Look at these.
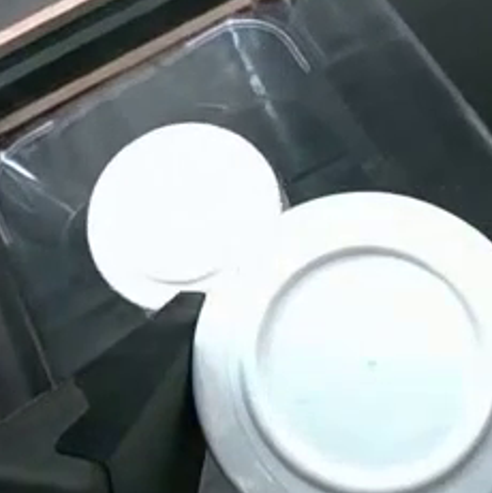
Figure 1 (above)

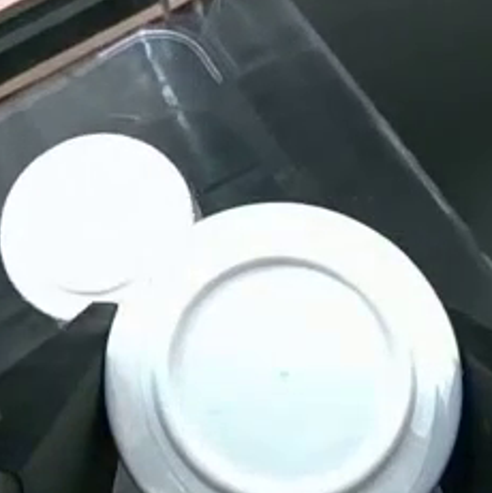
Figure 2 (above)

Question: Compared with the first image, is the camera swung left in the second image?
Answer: No

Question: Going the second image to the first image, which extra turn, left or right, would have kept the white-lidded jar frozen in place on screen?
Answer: Right

